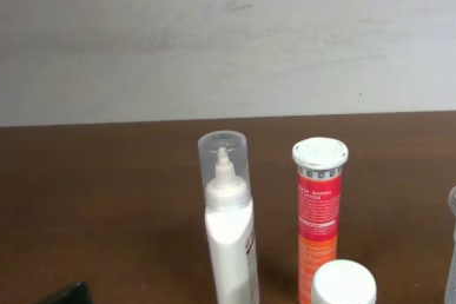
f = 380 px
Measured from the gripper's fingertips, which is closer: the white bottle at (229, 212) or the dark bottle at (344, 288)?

dark bottle

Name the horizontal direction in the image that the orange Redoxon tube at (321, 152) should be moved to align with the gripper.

left

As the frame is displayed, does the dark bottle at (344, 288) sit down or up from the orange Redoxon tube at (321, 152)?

down

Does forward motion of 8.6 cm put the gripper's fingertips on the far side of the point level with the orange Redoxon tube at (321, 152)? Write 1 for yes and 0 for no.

0

